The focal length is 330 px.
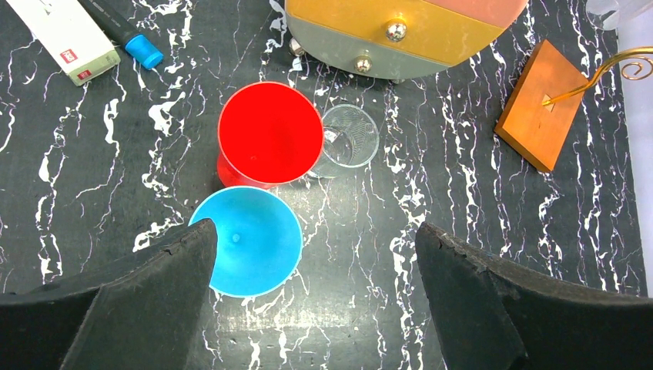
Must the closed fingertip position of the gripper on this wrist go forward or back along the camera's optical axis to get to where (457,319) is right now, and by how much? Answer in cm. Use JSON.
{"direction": "back", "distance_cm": 4.6}

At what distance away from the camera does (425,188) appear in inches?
19.43

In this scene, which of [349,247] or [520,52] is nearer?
[349,247]

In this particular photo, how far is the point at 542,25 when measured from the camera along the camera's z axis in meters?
0.619

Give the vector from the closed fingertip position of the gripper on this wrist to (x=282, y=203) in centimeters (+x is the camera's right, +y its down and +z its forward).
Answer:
(-2.7, -0.6, 10.9)

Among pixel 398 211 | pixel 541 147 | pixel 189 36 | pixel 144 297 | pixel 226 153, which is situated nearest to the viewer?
pixel 144 297

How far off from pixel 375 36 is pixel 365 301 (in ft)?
1.075

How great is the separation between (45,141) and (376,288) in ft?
1.401

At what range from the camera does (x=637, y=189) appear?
2.112 feet

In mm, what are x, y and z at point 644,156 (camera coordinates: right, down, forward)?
(643, -62, 651)

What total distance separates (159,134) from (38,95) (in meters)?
0.127

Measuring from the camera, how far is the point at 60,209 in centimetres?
35.1

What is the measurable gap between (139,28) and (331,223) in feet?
1.104

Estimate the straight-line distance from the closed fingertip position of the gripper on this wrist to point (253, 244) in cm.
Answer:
22.4

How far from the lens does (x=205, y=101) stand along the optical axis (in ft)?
1.348

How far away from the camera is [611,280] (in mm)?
589

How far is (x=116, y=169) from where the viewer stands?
0.371 meters

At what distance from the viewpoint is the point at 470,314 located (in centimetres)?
9.6

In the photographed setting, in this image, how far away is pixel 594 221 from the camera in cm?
59.4

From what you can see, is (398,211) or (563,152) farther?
(563,152)

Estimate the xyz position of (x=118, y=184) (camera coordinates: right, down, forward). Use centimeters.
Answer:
(-22.6, -0.4, 37.0)

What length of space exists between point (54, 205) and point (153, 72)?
18.3 centimetres

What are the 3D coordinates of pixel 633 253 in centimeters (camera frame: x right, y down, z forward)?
(58.5, 12.3, 61.5)

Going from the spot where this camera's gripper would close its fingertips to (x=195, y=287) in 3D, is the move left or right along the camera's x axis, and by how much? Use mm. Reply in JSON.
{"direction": "left", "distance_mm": 44}

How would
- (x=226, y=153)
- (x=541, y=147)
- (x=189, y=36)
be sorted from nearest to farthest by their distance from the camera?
(x=226, y=153) < (x=189, y=36) < (x=541, y=147)

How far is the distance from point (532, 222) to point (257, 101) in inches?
19.94
